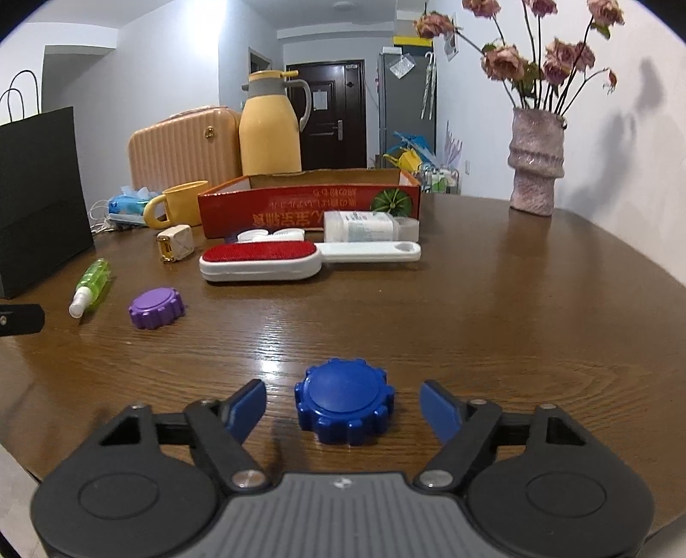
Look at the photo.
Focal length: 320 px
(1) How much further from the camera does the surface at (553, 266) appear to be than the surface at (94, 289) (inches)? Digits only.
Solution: 2.3
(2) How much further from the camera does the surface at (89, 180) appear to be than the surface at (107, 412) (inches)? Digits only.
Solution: 99.4
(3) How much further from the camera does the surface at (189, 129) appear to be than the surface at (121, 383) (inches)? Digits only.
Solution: 15.6
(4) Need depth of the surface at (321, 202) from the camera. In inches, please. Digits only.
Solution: 16.6
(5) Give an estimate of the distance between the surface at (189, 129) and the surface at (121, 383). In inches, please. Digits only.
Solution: 25.2
